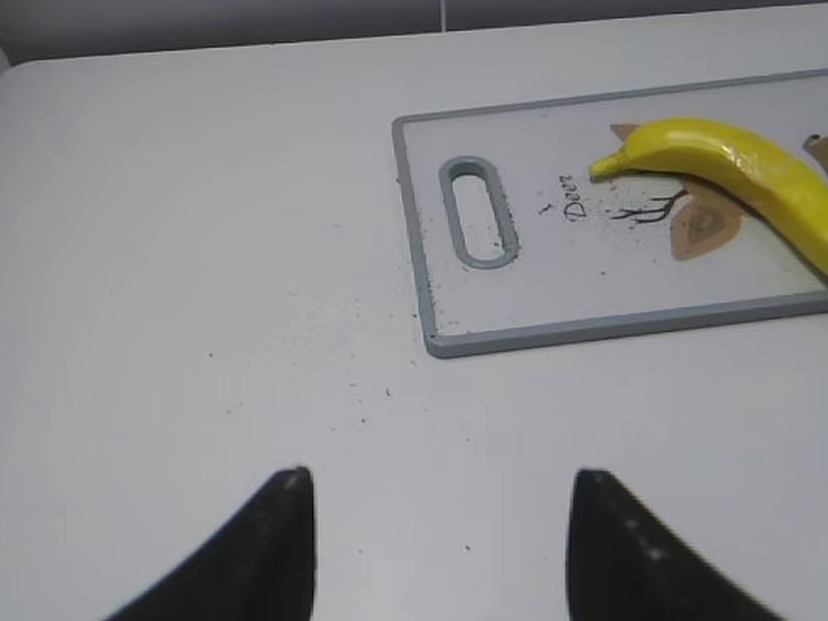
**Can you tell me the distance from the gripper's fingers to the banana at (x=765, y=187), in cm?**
41.6

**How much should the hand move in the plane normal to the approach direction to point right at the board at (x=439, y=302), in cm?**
0.2 right and 7.3 down

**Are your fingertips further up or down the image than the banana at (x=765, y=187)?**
down

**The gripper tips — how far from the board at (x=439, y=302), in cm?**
33.4

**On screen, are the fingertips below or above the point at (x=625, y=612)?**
above

